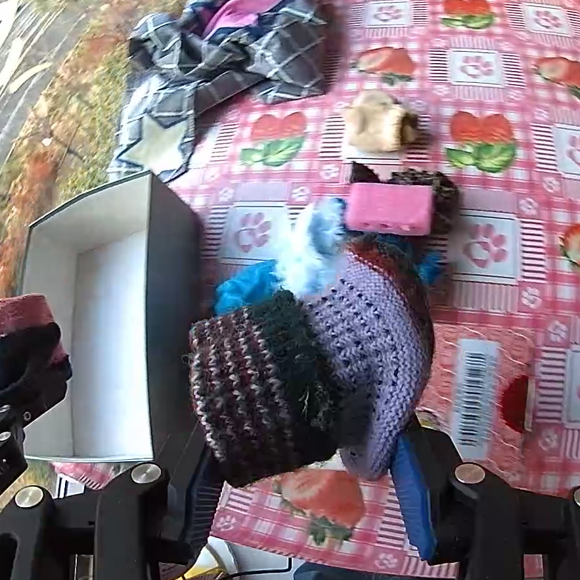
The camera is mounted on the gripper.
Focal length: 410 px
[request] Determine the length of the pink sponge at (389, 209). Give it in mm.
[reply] ~72mm
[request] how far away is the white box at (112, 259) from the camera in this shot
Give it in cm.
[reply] ~48.3cm
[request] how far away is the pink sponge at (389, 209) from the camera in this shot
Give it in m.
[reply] ~0.326m
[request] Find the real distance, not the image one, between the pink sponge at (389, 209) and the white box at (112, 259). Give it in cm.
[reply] ~35.9cm
